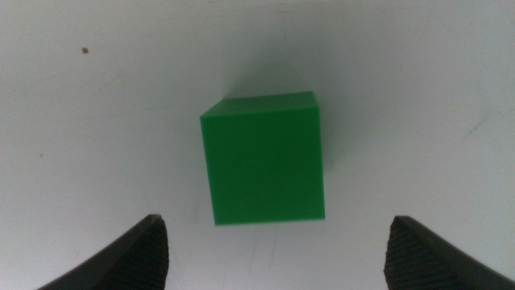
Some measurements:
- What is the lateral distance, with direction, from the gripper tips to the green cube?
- My estimate is 0.2 inches to the left.
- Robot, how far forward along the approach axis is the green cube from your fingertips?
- 1.3 inches more.
